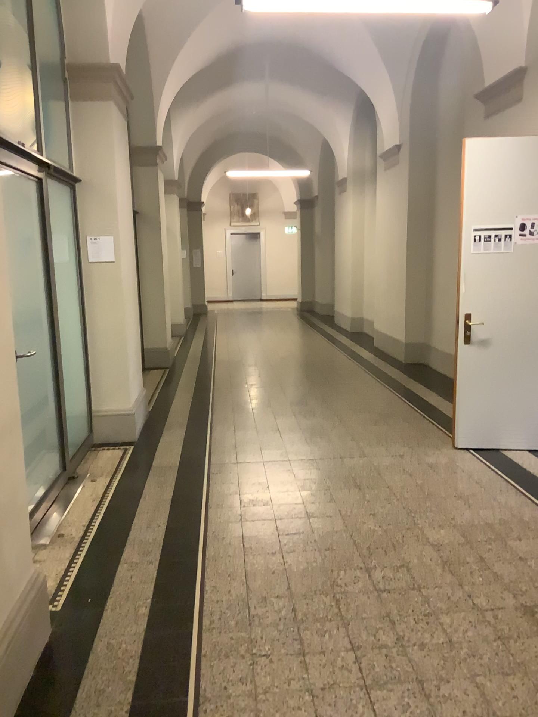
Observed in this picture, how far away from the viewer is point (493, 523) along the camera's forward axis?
3404mm

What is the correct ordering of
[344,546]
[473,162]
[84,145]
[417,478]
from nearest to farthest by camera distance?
[344,546] < [417,478] < [473,162] < [84,145]

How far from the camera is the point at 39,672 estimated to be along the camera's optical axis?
2266mm

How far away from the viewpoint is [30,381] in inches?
123

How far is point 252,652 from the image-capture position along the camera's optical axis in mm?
2346

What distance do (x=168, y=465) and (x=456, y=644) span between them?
2636 millimetres

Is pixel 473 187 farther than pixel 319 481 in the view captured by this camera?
Yes

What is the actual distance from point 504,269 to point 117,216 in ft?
10.0

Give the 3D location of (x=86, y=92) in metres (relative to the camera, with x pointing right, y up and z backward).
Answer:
(-1.42, 2.03, -4.67)

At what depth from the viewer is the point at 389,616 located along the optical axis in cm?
256

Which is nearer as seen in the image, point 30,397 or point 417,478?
point 30,397

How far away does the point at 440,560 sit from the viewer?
9.89ft

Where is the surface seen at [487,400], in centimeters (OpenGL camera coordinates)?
(172, -39, -464)

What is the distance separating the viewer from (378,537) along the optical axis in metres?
3.27

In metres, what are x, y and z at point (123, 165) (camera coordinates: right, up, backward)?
(-1.18, 1.51, -4.86)

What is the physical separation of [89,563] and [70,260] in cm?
264

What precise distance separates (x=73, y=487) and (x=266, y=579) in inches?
68.0

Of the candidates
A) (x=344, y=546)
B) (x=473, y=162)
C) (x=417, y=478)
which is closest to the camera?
(x=344, y=546)

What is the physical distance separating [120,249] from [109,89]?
1.24 m

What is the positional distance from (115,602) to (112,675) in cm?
49

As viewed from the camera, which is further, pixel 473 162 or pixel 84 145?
pixel 84 145

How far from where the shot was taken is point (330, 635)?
244 cm

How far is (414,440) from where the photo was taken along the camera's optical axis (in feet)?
16.1
